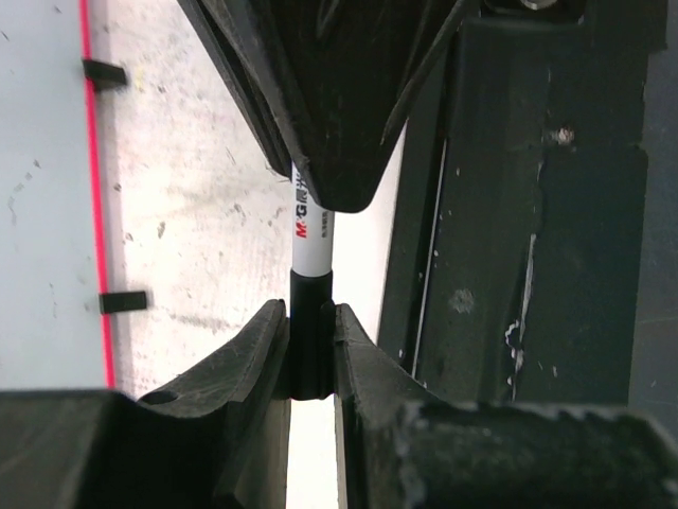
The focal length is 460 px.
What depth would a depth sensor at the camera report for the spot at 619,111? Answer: 316 mm
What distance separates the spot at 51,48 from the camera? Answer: 283 mm
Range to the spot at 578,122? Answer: 316 mm
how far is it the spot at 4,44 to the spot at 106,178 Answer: 95 mm
